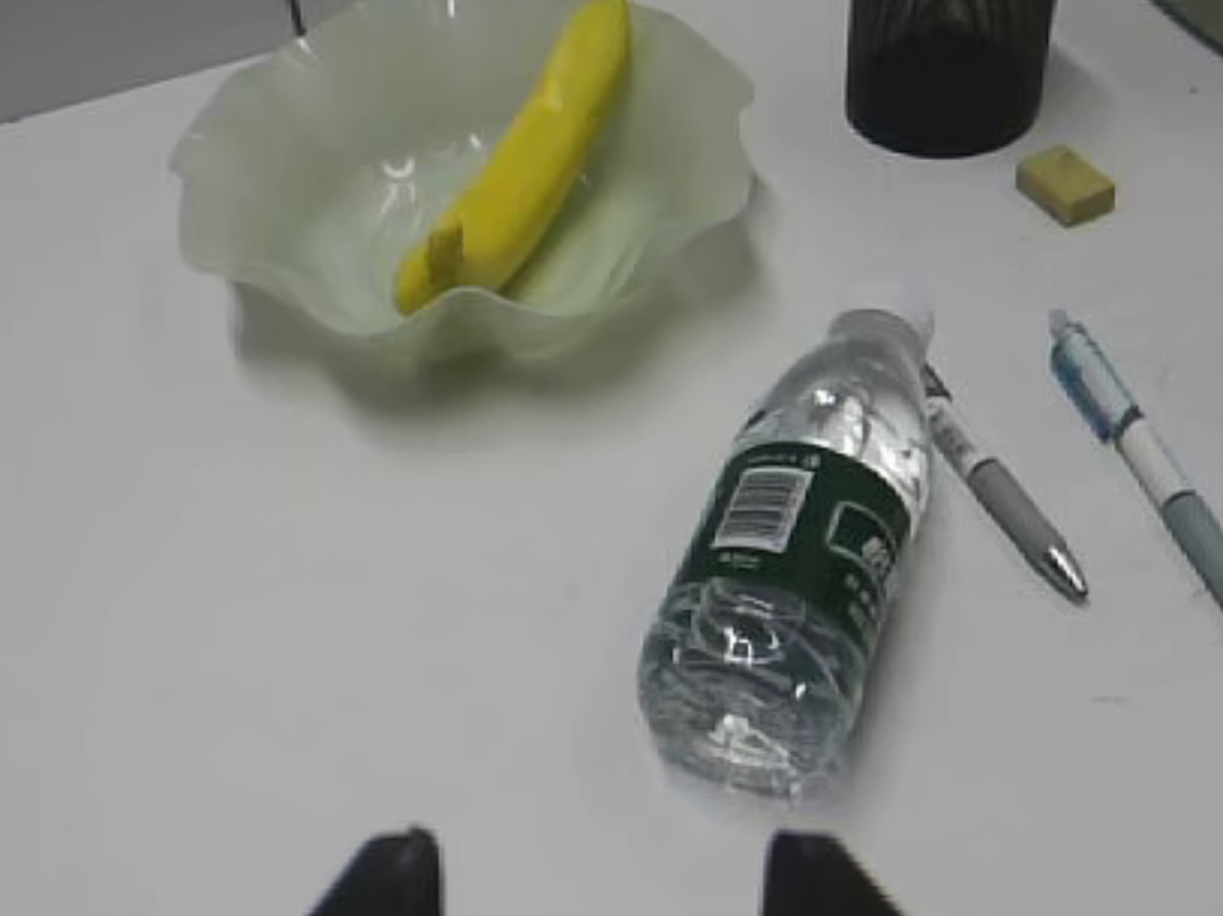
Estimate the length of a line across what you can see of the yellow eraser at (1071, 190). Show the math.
Actual size ≈ 3.6 cm
Edges: (1028, 156), (1101, 213)
Size in pixels = √((1101 − 1028)² + (213 − 156)²) = 93 px
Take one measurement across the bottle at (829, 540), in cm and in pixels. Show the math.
Actual size ≈ 5.4 cm
Edges: (711, 501), (899, 564)
Size in pixels = √((899 − 711)² + (564 − 501)²) = 198 px
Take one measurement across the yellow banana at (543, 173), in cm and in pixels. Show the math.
Actual size ≈ 3.1 cm
Edges: (499, 143), (569, 191)
Size in pixels = √((569 − 499)² + (191 − 143)²) = 85 px
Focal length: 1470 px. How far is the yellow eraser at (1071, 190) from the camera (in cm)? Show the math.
Depth = focal length × actual size ÷ size in pixels = 1470 × 3.6 ÷ 93 = 56.9 cm
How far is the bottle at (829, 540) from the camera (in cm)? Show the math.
Depth = focal length × actual size ÷ size in pixels = 1470 × 5.4 ÷ 198 = 40.1 cm
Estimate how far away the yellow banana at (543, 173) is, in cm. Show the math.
Depth = focal length × actual size ÷ size in pixels = 1470 × 3.1 ÷ 85 = 53.6 cm
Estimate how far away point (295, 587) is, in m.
0.472
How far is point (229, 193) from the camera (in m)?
0.556
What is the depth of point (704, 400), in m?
0.511
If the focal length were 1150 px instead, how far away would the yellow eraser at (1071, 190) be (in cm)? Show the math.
Depth = focal length × actual size ÷ size in pixels = 1150 × 3.6 ÷ 93 = 44.5 cm
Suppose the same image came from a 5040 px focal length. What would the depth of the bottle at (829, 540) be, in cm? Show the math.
Depth = focal length × actual size ÷ size in pixels = 5040 × 5.4 ÷ 198 = 137.5 cm
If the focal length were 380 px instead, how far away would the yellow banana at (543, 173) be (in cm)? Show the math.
Depth = focal length × actual size ÷ size in pixels = 380 × 3.1 ÷ 85 = 13.9 cm
